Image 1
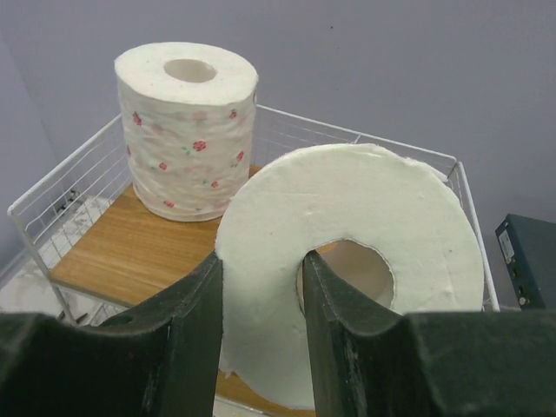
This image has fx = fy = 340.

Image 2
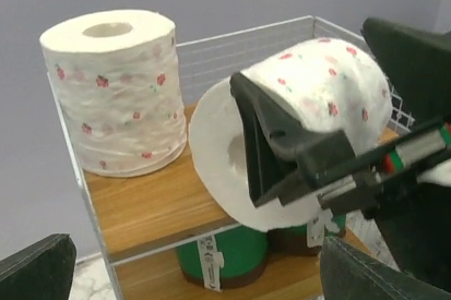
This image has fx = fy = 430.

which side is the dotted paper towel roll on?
left
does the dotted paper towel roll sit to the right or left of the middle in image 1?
left
